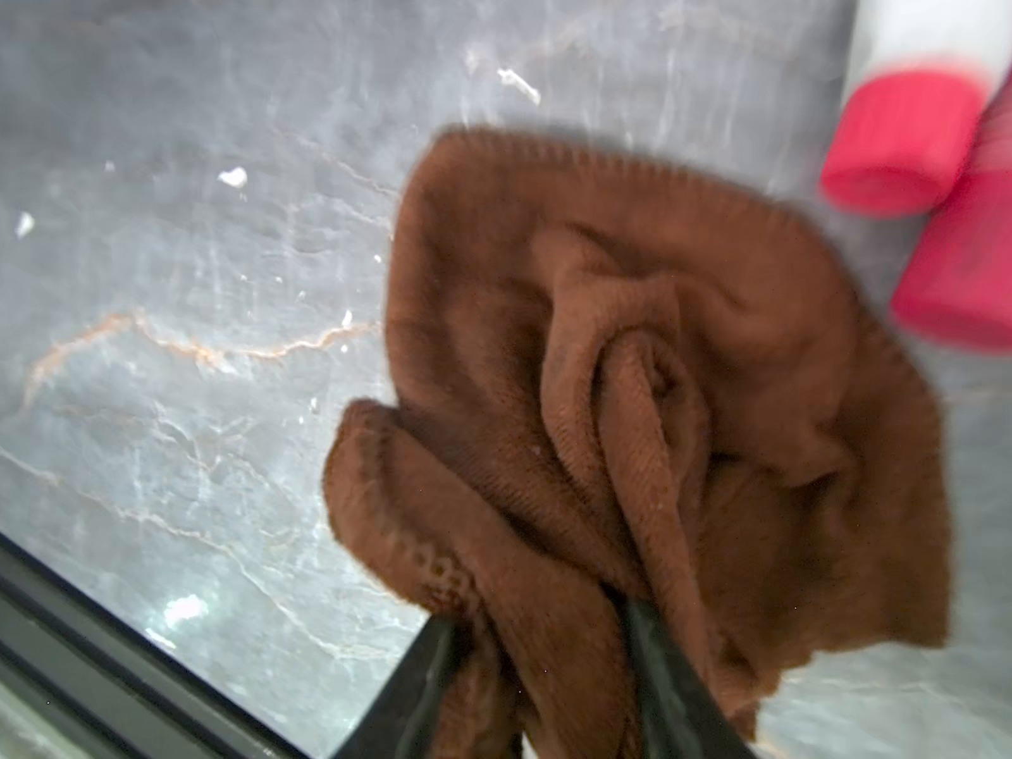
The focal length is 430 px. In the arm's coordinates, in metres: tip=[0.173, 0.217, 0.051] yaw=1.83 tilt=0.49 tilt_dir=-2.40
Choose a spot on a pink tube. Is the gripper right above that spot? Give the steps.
Pink tube: pixel (1005, 251)
Going straight down, the gripper lands at: (582, 537)
Offset right in the picture ~ 0.094 m
Offset up in the picture ~ 0.077 m
Picture right, in the arm's axes = (cos(yaw), sin(yaw)) = (cos(1.83), sin(1.83)) = (-0.256, 0.967)
Picture up, in the arm's axes = (-sin(yaw), cos(yaw)) = (-0.967, -0.256)
Move = offset right * picture right + offset up * picture up = 0.094 * (-0.256, 0.967) + 0.077 * (-0.967, -0.256) = (-0.099, 0.071) m
Goal = tip + move = (0.173, 0.217) + (-0.099, 0.071) = (0.074, 0.288) m
Distance to move = sqrt((-0.099)**2 + 0.071**2) = 0.122 m
Lined up (within 0.02 m)? 0.122 >= 0.02, so no
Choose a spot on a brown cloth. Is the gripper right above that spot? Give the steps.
Brown cloth: pixel (613, 446)
Going straight down, the gripper lands at: (582, 537)
Offset right in the picture ~ 0.014 m
Offset up in the picture ~ 0.038 m
Picture right, in the arm's axes = (cos(yaw), sin(yaw)) = (cos(1.83), sin(1.83)) = (-0.256, 0.967)
Picture up, in the arm's axes = (-sin(yaw), cos(yaw)) = (-0.967, -0.256)
Move = offset right * picture right + offset up * picture up = 0.014 * (-0.256, 0.967) + 0.038 * (-0.967, -0.256) = (-0.040, 0.004) m
Goal = tip + move = (0.173, 0.217) + (-0.040, 0.004) = (0.133, 0.221) m
Distance to move = sqrt((-0.040)**2 + 0.004**2) = 0.040 m
Lined up (within 0.02 m)? 0.040 >= 0.02, so no
